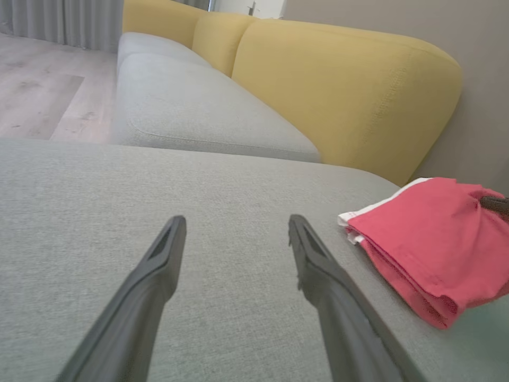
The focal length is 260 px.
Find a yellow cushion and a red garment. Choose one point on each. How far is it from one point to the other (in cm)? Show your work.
Yellow cushion: at (361, 85), depth ≈ 69.7 cm
Red garment: at (451, 251), depth ≈ 24.5 cm
Difference in the image plane ≈ 39.0 cm
Depth difference = 69.7 − 24.5 = 45.2 cm
Straight-line distance = √(difference in the image plane² + depth difference²) = √(39.0² + 45.2²) = 59.7 cm
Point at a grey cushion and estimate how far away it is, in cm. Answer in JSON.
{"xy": [185, 109], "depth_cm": 65.6}
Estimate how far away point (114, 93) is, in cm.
175.9
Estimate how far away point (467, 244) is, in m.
0.246
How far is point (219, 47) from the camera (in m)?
1.702
